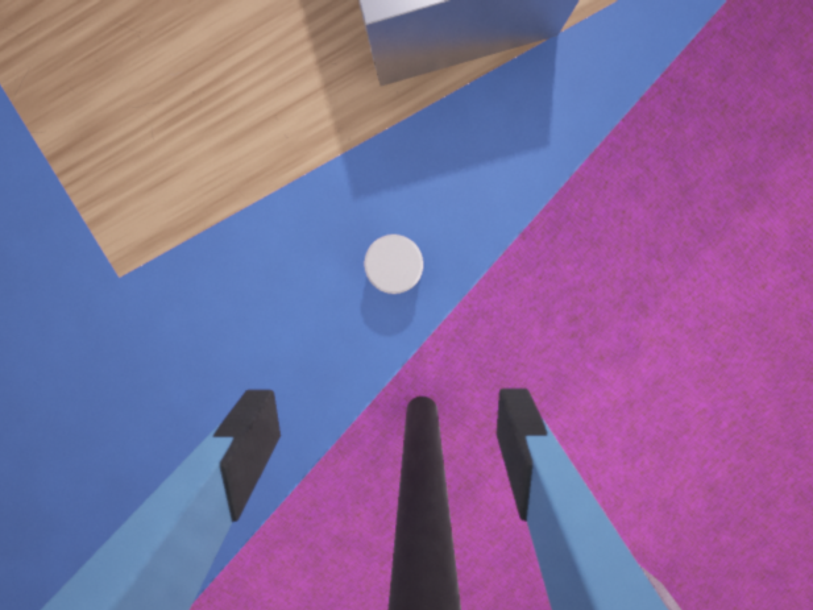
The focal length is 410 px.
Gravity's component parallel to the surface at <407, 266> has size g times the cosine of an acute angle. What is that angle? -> About 90 deg
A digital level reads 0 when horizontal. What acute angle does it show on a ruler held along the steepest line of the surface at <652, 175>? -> About 0 deg
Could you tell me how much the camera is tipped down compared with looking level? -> About 84 deg
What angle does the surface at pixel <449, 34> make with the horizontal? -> About 90 deg
